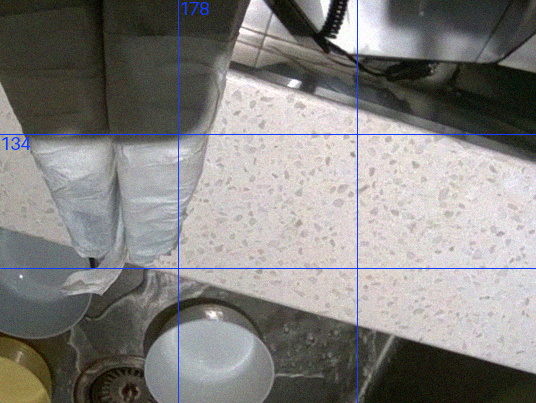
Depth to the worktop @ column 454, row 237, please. about 25cm
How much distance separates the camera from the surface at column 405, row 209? about 24cm
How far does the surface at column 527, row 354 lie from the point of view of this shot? about 28cm
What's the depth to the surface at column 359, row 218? about 24cm
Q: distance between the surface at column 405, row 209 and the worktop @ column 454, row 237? about 3cm
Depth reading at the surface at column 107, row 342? about 49cm
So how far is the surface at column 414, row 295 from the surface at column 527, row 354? about 7cm
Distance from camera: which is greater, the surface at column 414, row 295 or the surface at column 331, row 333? the surface at column 331, row 333
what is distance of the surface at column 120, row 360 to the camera about 50cm
